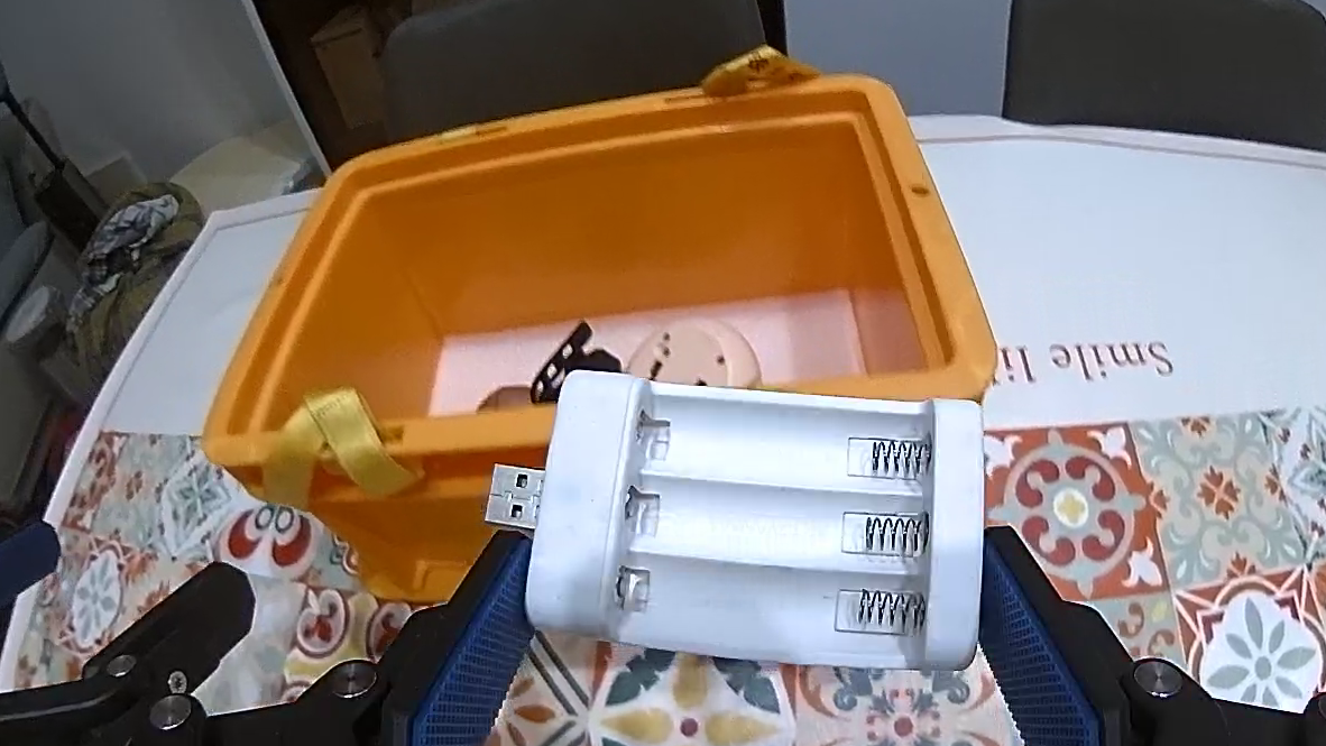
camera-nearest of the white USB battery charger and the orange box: The white USB battery charger
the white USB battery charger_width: 4.6 centimetres
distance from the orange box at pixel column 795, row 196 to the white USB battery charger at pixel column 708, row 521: 26.1 centimetres
